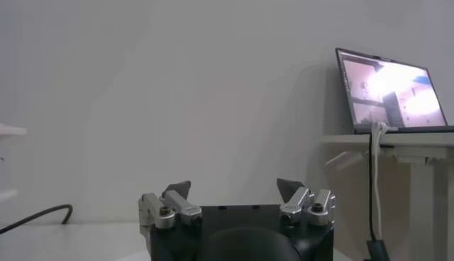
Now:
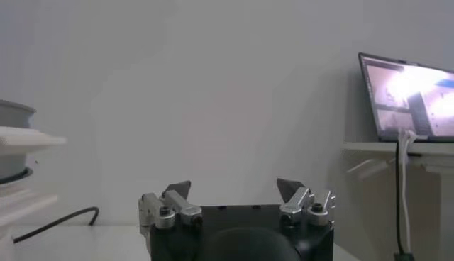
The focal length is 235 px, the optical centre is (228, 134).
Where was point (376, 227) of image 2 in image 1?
[352, 217]
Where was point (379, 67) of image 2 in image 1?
[355, 62]
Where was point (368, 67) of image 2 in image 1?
[345, 61]
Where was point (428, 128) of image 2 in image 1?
[400, 120]
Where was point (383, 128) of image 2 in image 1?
[358, 120]
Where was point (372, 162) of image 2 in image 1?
[348, 154]
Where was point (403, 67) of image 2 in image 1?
[377, 62]
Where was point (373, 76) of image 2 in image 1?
[349, 71]
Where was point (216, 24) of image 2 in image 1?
[194, 16]
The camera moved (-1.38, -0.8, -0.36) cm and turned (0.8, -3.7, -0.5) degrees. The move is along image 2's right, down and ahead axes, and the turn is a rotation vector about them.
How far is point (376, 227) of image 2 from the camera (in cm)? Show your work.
Match in image 1: (352, 217)
Lens distortion: small
With the camera's turn undone = (352, 217) rotated by (-0.8, 3.7, 0.5) degrees = (372, 225)
Shift in x = 372 - 376 = -4 px, too small to triangulate
Depth by eye: about 71.5 cm
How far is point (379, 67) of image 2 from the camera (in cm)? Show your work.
Match in image 1: (355, 62)
Lens distortion: small
With the camera's turn undone = (355, 62) rotated by (-0.8, 3.7, 0.5) degrees = (375, 64)
Shift in x = 375 - 379 = -4 px, too small to triangulate
Depth by eye: about 69.3 cm
